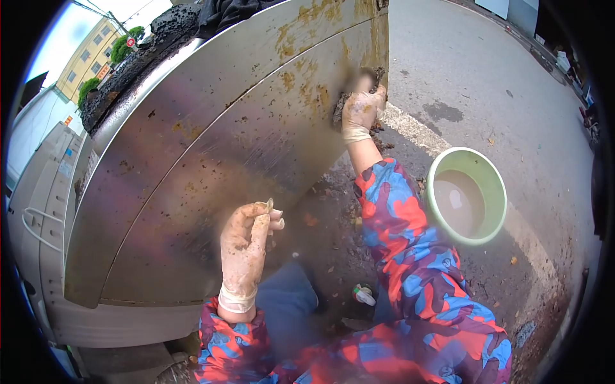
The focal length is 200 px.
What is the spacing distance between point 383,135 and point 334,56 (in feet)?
2.56

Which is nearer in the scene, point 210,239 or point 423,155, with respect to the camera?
point 210,239

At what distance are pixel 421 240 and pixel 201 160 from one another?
327mm

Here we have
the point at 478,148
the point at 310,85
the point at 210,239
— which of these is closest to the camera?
the point at 310,85

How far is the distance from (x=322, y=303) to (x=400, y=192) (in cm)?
61.3

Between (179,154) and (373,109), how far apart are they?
0.30 metres

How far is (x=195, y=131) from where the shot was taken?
0.18 metres

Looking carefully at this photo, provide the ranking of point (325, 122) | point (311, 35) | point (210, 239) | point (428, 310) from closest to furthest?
point (428, 310), point (311, 35), point (210, 239), point (325, 122)

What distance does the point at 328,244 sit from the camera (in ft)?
2.63

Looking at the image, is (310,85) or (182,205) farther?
(310,85)

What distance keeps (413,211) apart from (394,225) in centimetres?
3.9

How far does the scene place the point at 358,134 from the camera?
0.31m

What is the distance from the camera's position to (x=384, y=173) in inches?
11.75

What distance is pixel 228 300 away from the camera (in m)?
0.22

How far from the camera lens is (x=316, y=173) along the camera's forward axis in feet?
1.42

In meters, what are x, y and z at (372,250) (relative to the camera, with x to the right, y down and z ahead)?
(0.119, 0.109, 0.330)

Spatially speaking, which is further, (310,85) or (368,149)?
(368,149)

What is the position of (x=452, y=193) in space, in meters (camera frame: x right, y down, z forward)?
(0.533, 0.010, 0.576)

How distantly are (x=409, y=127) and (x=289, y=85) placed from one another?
914mm

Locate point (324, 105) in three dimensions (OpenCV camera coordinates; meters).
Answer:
(0.030, -0.147, 0.315)

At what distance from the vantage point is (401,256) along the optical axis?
26.4 centimetres

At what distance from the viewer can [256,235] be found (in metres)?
0.24

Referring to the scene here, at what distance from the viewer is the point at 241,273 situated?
21.8cm
